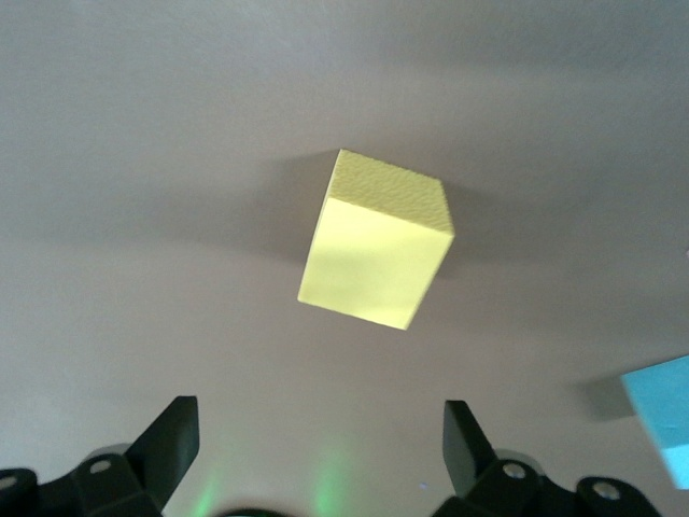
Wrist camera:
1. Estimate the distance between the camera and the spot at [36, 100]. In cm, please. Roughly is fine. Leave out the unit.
23
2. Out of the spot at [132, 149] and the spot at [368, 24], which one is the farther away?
spot at [132, 149]
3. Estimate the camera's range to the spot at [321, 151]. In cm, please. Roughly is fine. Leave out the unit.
23
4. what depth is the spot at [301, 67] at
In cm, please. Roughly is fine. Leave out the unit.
21
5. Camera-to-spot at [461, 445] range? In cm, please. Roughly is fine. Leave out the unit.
13
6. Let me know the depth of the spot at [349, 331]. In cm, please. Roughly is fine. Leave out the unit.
31
